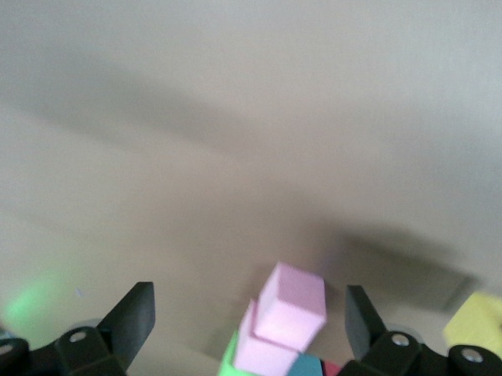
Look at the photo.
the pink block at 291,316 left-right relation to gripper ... right
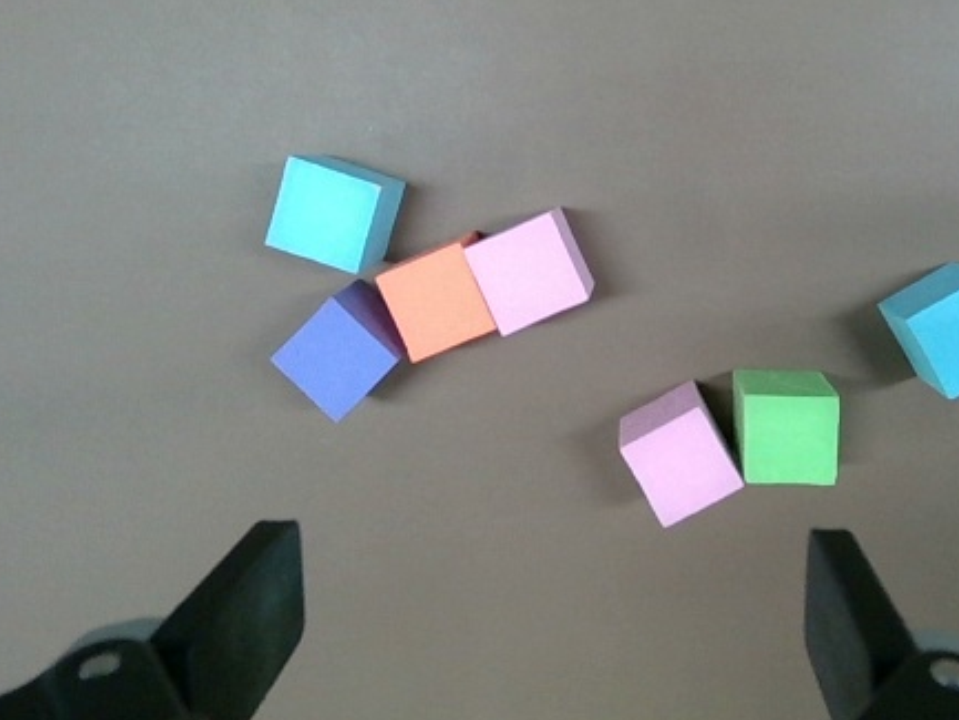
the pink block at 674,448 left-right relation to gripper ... right
